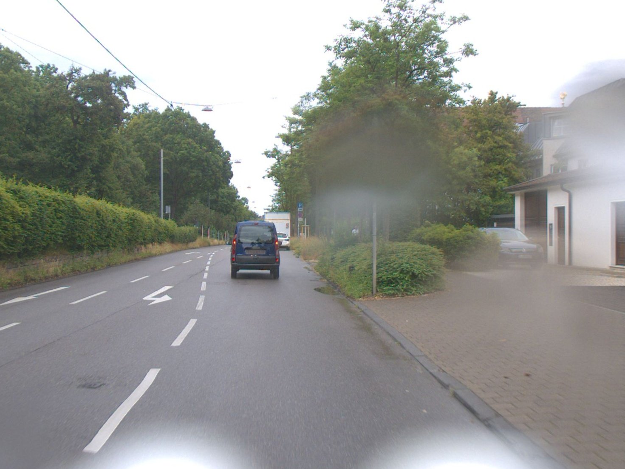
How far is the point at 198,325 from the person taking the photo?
11260 millimetres

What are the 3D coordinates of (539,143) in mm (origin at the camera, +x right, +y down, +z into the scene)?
(14698, -5579, 44504)

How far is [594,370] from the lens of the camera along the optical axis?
6943 millimetres

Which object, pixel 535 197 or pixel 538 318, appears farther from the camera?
pixel 535 197

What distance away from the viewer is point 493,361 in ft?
25.6

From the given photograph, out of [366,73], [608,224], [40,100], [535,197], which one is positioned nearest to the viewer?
[366,73]

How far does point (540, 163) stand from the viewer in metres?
43.0

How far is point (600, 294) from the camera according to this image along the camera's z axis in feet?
47.7

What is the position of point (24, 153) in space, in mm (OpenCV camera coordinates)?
(-18176, -4882, 43112)

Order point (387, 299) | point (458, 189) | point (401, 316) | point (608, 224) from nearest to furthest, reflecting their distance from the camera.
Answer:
point (401, 316) < point (387, 299) < point (608, 224) < point (458, 189)

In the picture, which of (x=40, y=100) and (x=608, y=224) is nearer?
(x=608, y=224)

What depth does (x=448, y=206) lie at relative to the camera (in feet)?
128

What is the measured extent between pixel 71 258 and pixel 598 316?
2048 cm

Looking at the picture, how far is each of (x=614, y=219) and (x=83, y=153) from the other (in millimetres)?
31331

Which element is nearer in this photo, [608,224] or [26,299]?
[26,299]

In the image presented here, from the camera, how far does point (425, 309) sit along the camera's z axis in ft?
41.8

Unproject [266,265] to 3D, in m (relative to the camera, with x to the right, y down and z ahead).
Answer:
(-1.46, 0.93, 21.80)

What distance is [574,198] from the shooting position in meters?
27.6

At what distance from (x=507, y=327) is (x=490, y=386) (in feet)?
12.0

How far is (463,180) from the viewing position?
126 ft

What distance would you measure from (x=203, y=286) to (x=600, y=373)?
546 inches

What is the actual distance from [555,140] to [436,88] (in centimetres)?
2566

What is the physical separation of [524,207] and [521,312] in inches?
921
